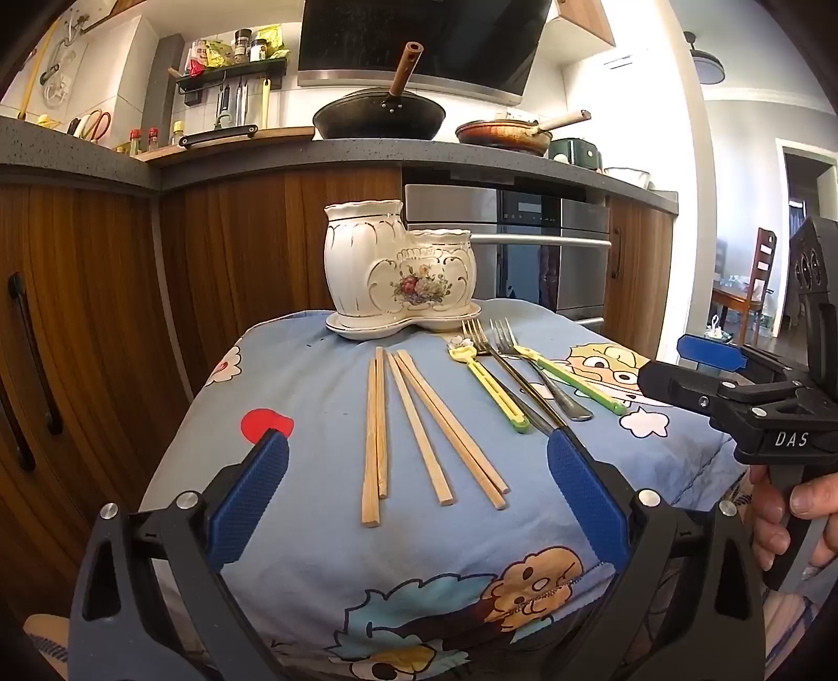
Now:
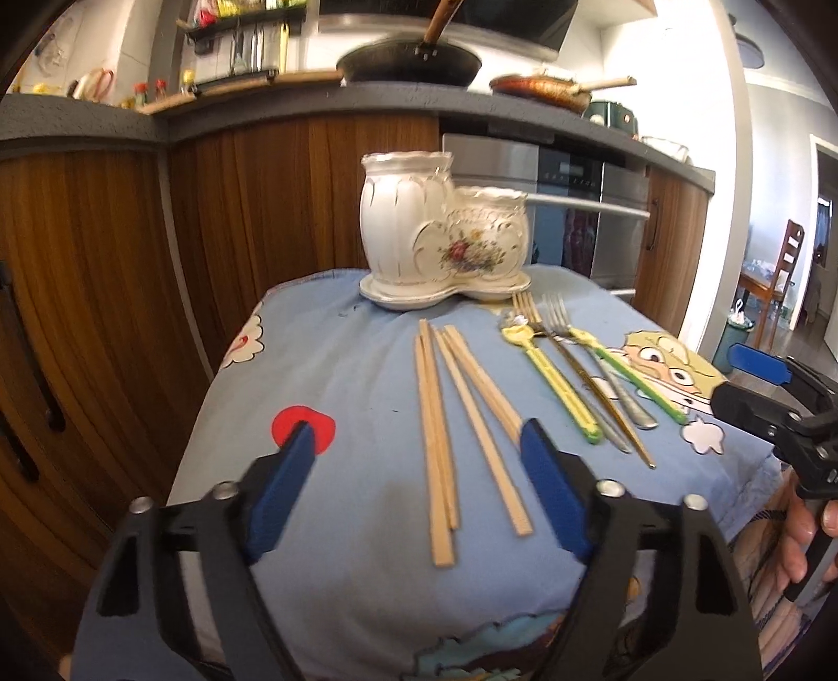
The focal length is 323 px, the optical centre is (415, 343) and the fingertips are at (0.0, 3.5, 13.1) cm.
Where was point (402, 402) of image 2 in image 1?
[352, 407]
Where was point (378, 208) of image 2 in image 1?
[338, 250]
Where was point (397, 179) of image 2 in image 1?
[353, 224]
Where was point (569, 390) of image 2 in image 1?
[502, 392]
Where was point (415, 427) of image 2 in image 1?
[360, 425]
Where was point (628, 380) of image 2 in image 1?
[567, 384]
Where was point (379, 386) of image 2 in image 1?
[334, 396]
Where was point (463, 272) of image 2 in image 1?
[416, 305]
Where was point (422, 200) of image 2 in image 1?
[374, 241]
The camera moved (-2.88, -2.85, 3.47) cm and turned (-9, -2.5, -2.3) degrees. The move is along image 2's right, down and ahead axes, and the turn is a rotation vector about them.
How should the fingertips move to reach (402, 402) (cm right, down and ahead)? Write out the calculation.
Same point in image 1: (352, 407)
Lens distortion: small
Corrected for the turn = (352, 407) rotated by (9, 2.5, 2.3) degrees = (366, 353)
Shift in y = 353 − 402 = -49 px
Pixels from centre = 353 − 343 = 10 px
Depth = (focal length × move down − pixels from centre × move ahead) ÷ shift = (323 × (-2.85) − 10 × 3.47) ÷ (-49) = (-920.55 − 34.7) ÷ (-49) = -955.25 ÷ (-49) = 19.5 cm
Right of the camera = (x − centre x) × depth ÷ focal length = (402 − 415) × 19.5 ÷ 323 = -0.8 cm
Down from the camera = (y − centre y) × depth ÷ focal length = (402 − 343) × 19.5 ÷ 323 = 3.6 cm
Offset = (right, down, depth) − fingertips = (-0.8, 3.6, 19.5) − (0.0, 3.5, 13.1) = (-0.8, 0.1, 6.4) cm
If I closed now, would that point be between the fingertips? no
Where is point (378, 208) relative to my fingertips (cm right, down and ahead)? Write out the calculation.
Same point in image 1: (338, 250)
Lens distortion: too large to triangulate
Depth by eye ≈ 26.1 cm
Right of the camera ≈ -3.1 cm
Down from the camera ≈ -11.7 cm
Offset = (right, down, depth) − fingertips = (-3.1, -11.7, 26.1) − (0.0, 3.5, 13.1) = (-3.1, -15.2, 13.0) cm
If I closed now, would that point be between the fingertips? no
